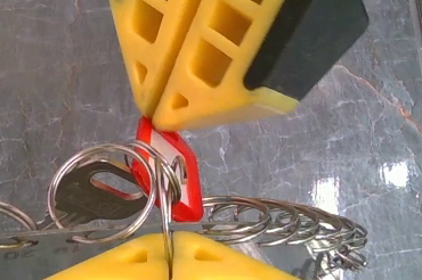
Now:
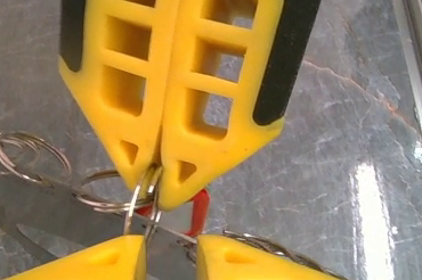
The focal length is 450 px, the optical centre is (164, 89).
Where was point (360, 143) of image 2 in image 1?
[372, 146]
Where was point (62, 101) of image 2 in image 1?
[61, 67]
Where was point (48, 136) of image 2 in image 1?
[43, 102]
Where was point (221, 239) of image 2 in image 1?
on the gripper
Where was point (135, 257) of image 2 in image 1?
on the gripper
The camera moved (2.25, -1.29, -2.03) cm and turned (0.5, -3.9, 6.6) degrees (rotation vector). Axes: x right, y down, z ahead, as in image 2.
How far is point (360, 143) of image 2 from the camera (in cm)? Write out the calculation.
In image 1: (372, 146)
Lens distortion: small
With the camera's turn undone = (372, 146) rotated by (-0.5, 3.9, -6.6) degrees = (416, 125)
Disparity in x = 416 - 360 = 56 px
Pixels from centre = 416 - 164 = 252 px
Depth = (focal length * move right - pixels from centre * move ahead) / disparity = (450 * 2.25 - 252 * (-2.03)) / 56 = (1012.5 - (-511.56)) / 56 = 1524.06 / 56 = 27.2 cm
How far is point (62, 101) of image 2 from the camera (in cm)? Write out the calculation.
In image 1: (61, 67)
Lens distortion: small
With the camera's turn undone = (61, 67) rotated by (-0.5, 3.9, -6.6) degrees = (91, 81)
Disparity in x = 91 - 62 = 29 px
Pixels from centre = 91 - 164 = -73 px
Depth = (focal length * move right - pixels from centre * move ahead) / disparity = (450 * 2.25 - (-73) * (-2.03)) / 29 = (1012.5 - 148.19) / 29 = 864.31 / 29 = 29.8 cm
